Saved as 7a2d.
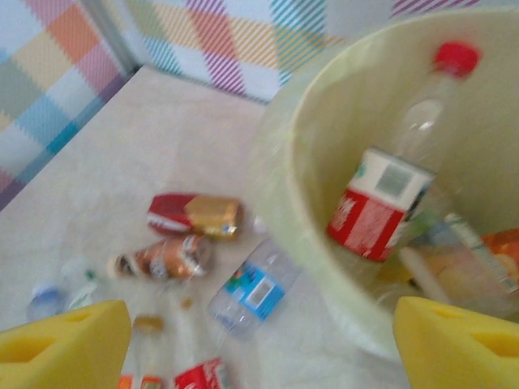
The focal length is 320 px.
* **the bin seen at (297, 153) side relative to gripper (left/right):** right
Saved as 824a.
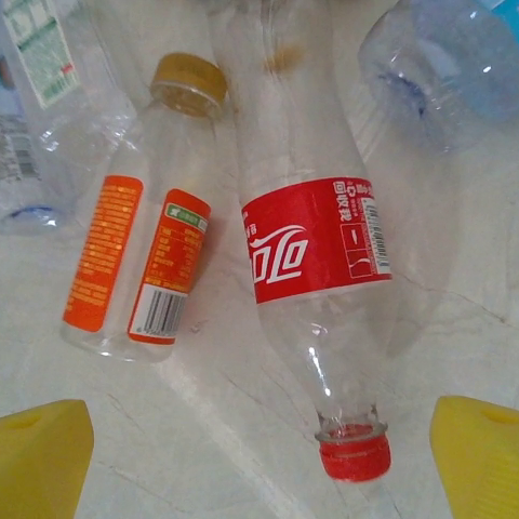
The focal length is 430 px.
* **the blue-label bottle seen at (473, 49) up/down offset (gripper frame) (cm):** 7 up
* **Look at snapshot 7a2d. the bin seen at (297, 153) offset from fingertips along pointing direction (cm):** 14
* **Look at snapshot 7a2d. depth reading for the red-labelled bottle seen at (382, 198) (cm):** 27
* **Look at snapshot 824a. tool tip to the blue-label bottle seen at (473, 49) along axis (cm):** 11
